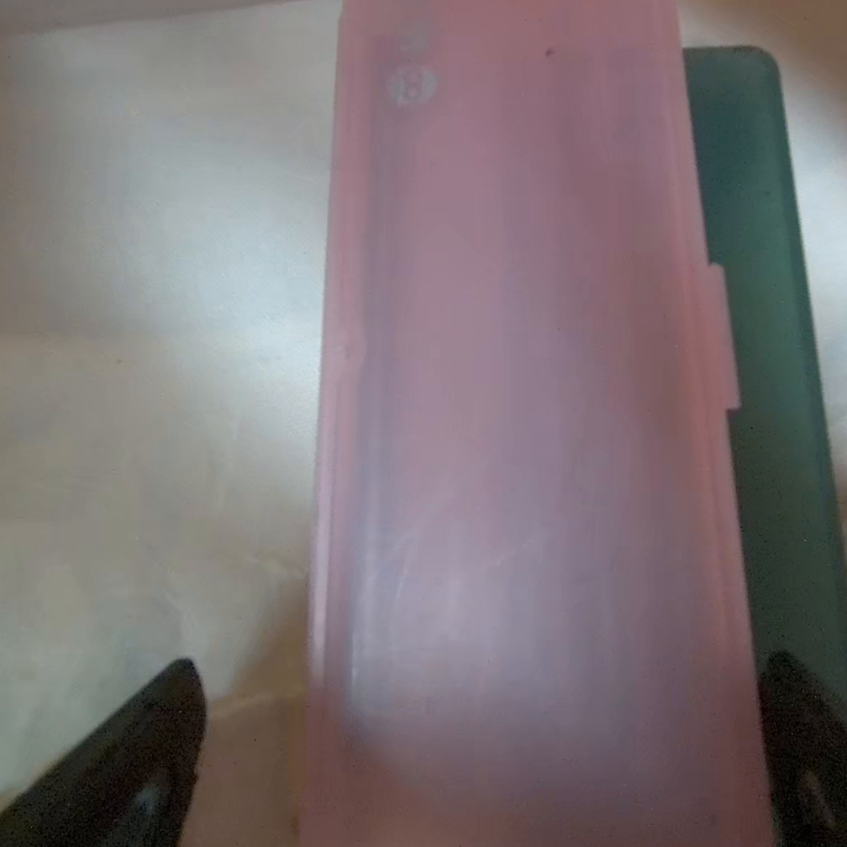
The gap from the gripper tips to the dark green flat case at (760, 268) is around 95 millimeters.
Right now, the translucent pink pencil case at (508, 309) is 61 millimeters from the gripper tips.
